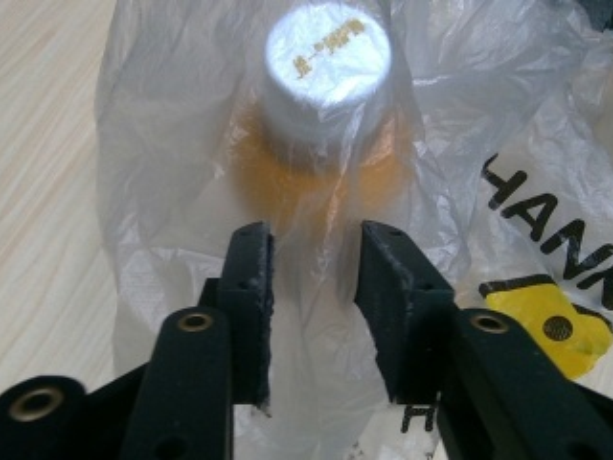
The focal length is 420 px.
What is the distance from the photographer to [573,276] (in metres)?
0.216

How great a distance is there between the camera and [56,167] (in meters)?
0.264

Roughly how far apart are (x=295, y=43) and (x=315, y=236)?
45 mm

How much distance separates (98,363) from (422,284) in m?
0.210

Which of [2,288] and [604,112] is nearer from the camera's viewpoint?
[2,288]

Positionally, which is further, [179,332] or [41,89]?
[41,89]

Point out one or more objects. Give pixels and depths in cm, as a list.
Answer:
- white cap [330, 58]: 9.4 cm

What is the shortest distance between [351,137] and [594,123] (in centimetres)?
26.4

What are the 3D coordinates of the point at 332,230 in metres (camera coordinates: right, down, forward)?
(0.006, 0.000, 0.101)

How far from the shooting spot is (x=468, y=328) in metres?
0.071

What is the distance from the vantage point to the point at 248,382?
0.253 feet

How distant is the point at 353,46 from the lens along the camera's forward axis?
3.73 inches

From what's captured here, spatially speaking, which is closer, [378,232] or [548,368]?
[548,368]

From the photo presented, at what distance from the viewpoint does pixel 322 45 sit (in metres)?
0.095

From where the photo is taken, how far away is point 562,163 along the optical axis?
212 mm

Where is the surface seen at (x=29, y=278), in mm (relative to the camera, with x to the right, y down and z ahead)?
(-166, 29, 237)

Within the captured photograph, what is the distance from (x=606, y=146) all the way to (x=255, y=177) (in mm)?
272

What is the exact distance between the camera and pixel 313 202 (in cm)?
9.9
